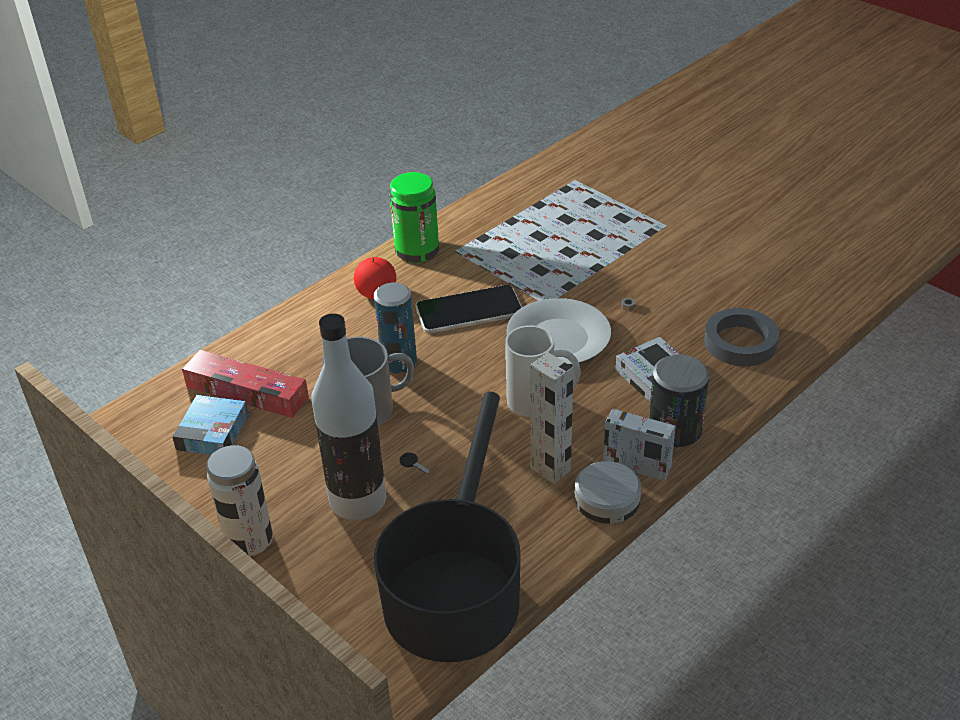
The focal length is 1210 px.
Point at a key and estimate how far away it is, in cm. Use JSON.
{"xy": [412, 462], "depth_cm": 163.8}
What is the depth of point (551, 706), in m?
2.067
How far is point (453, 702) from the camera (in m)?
2.079
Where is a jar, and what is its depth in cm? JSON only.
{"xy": [414, 217], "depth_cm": 192.2}
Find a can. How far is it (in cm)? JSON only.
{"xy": [396, 323], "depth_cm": 171.4}
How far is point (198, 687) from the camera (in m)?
1.768
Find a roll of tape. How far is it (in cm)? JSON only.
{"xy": [738, 352], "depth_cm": 175.5}
